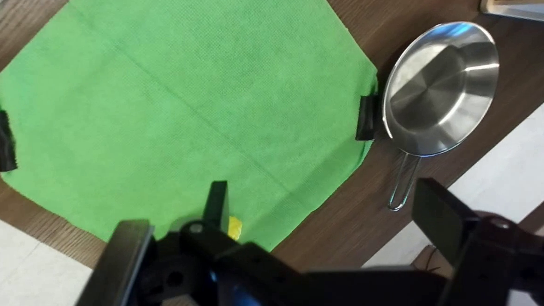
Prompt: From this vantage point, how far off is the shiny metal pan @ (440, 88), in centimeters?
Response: It's roughly 35.2 cm from the lens.

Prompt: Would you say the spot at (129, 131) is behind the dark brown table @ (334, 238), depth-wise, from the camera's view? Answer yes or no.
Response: no

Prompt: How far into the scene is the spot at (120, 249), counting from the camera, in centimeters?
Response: About 10.0 cm.

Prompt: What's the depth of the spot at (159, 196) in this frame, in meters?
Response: Estimated at 0.319 m.

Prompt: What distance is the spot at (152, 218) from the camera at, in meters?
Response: Approximately 0.325 m.

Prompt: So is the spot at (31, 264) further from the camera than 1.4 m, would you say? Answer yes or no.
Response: no

